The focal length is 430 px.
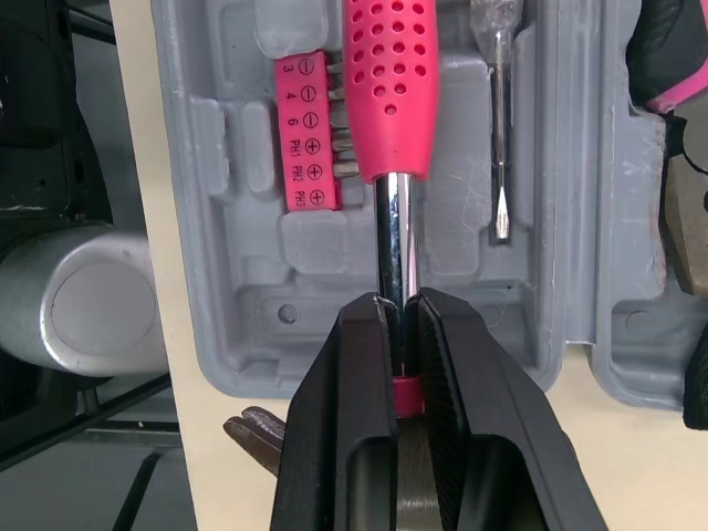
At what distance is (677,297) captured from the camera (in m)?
0.13

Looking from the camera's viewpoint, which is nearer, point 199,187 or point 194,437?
point 199,187

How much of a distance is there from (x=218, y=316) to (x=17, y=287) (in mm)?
165

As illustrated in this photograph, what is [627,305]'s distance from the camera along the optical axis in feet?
0.43

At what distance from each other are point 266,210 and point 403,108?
0.224 feet

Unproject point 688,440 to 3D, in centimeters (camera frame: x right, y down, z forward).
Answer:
(11.4, 5.9, 14.8)

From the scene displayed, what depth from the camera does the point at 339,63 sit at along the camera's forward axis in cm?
13.1

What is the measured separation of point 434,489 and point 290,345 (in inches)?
3.34

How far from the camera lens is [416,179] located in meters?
0.10

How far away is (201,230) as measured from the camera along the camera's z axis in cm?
14.6

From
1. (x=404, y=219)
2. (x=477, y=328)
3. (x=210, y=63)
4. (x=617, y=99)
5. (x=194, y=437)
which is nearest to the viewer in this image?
(x=477, y=328)

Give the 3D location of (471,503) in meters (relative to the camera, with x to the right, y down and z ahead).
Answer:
(0.017, 0.033, 0.062)

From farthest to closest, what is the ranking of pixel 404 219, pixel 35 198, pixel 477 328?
pixel 35 198 → pixel 404 219 → pixel 477 328

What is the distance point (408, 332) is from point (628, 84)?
0.308 ft

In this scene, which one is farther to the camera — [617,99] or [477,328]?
[617,99]

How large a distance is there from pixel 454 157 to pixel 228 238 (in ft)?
0.26

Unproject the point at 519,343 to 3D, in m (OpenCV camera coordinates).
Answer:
(0.052, 0.024, 0.138)

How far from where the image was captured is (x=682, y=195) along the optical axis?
0.393 ft

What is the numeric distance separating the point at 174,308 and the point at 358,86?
117mm

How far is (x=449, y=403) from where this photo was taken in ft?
0.21

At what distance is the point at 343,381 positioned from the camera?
65mm

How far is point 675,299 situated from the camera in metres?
0.13

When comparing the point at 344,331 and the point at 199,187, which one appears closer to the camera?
the point at 344,331
